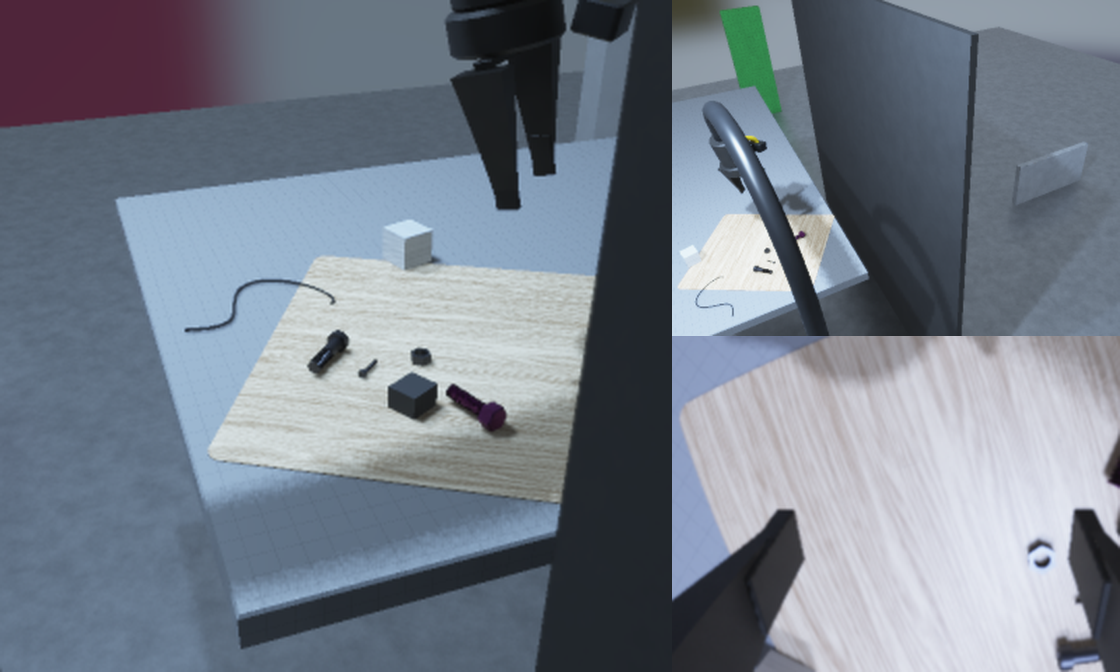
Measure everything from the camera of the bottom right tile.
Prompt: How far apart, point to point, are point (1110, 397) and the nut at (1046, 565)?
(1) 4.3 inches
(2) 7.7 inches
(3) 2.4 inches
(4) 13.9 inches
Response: 1

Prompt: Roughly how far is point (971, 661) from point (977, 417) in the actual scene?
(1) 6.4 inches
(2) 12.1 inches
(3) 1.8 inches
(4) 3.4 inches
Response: 1

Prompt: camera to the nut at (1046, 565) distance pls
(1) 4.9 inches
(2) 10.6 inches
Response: 2

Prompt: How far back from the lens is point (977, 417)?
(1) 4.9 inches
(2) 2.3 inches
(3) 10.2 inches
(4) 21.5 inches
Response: 3

